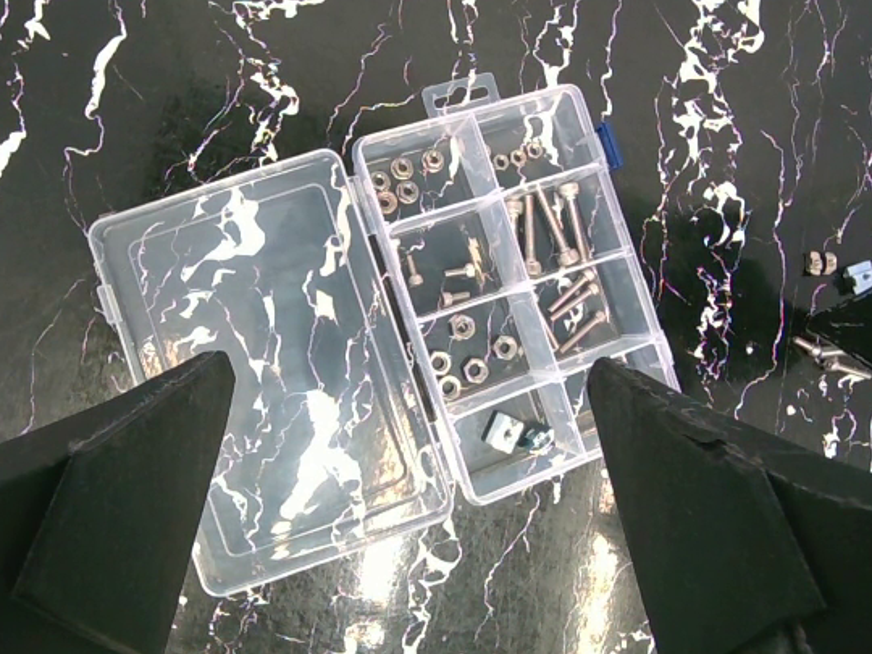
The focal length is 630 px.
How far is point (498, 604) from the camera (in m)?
0.36
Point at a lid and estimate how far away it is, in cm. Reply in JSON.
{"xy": [249, 265], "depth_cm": 34.2}
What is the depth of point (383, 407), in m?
0.35
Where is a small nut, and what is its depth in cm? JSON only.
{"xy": [475, 370], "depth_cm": 36.2}
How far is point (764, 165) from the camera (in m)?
0.41
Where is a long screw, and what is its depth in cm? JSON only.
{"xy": [569, 257], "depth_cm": 37.0}
